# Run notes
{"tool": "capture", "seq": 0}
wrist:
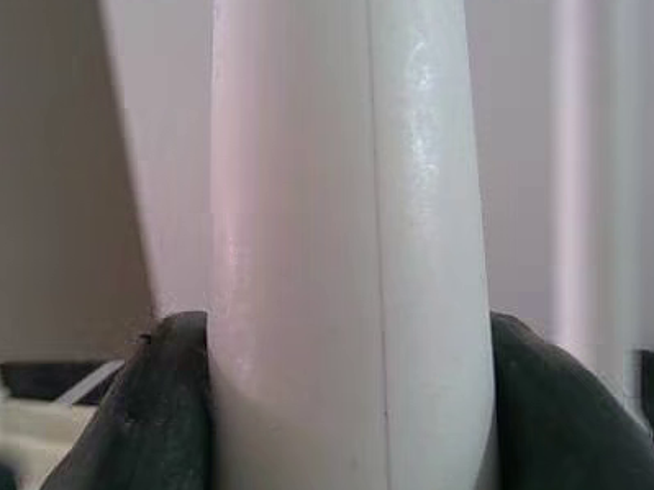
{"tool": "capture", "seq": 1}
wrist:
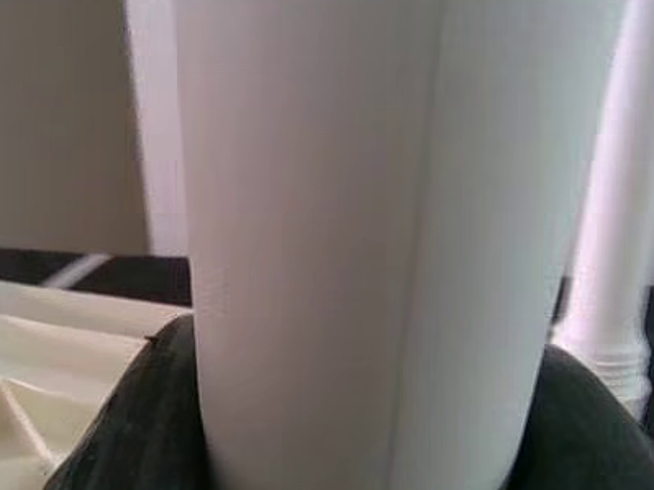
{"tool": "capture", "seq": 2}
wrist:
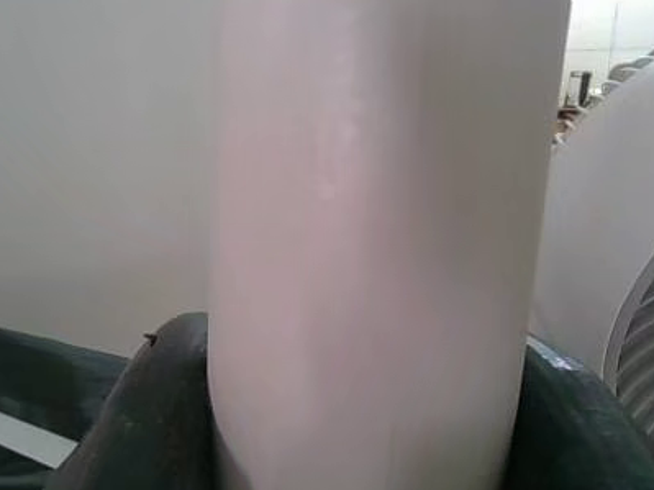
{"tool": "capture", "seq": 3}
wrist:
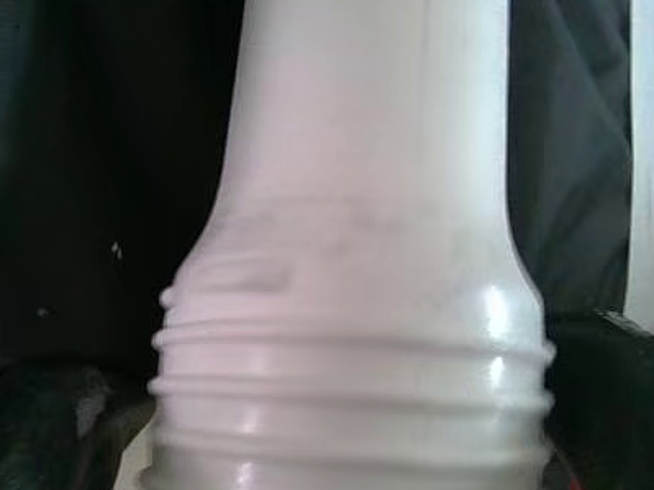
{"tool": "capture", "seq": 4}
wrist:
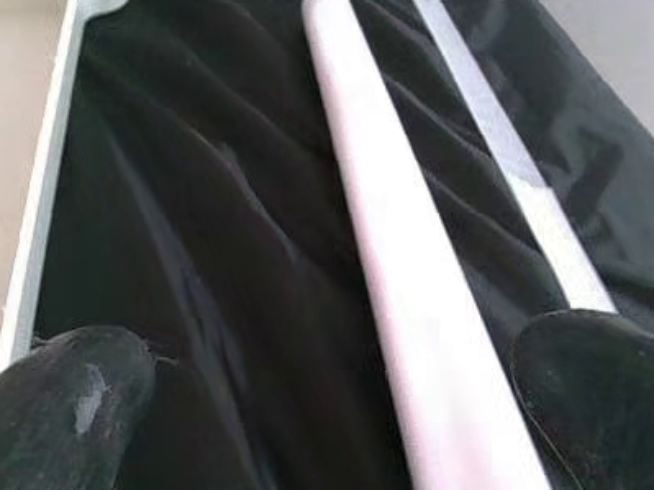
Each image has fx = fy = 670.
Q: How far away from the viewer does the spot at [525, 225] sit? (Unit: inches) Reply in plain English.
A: Somewhere near 11.6in.
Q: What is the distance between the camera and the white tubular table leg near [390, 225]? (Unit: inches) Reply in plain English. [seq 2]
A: The camera is 2.3in from the white tubular table leg near [390, 225].
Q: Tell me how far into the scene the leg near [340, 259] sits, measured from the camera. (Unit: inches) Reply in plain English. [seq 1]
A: 2.1in or so.
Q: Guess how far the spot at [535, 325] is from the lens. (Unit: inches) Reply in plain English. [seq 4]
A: Maybe 3.9in.
